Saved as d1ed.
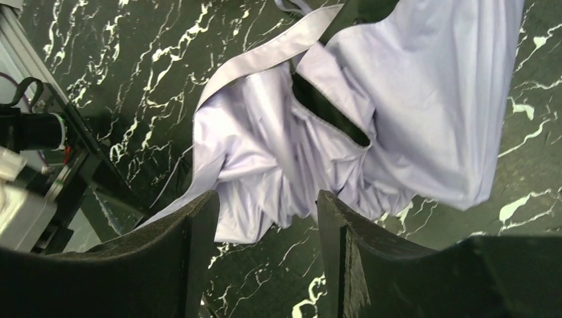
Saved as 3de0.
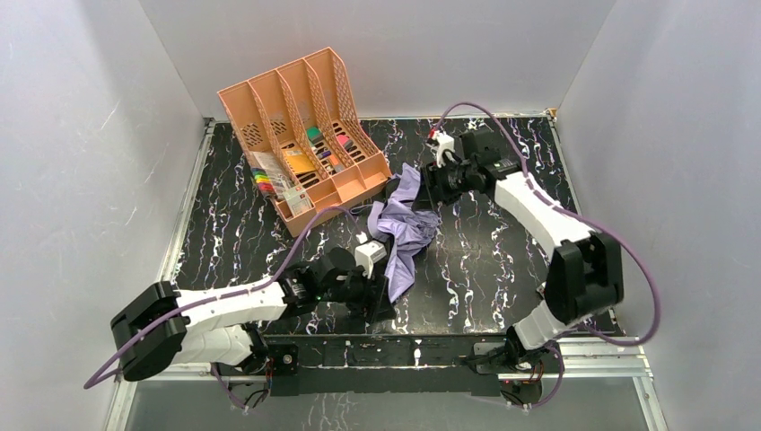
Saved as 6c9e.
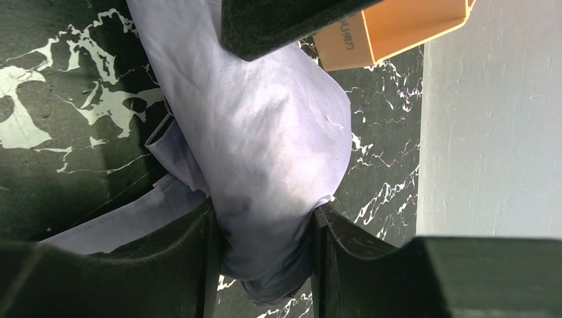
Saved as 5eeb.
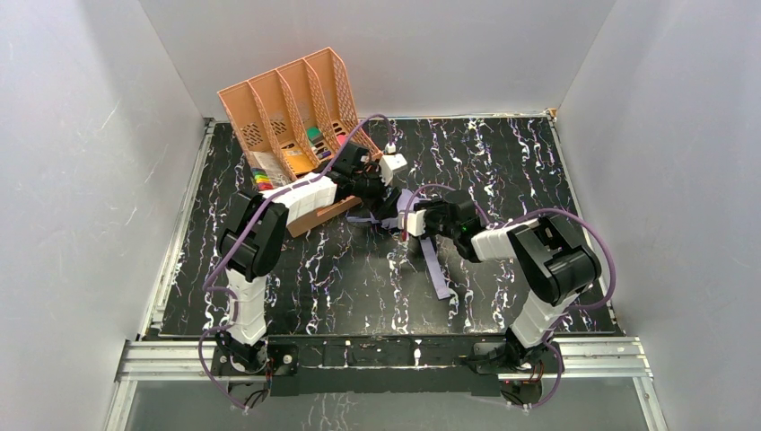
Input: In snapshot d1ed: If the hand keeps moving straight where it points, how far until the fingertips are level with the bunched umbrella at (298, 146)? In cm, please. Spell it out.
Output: seven centimetres
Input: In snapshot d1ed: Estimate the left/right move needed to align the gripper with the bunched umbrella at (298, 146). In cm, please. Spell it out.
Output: right: two centimetres
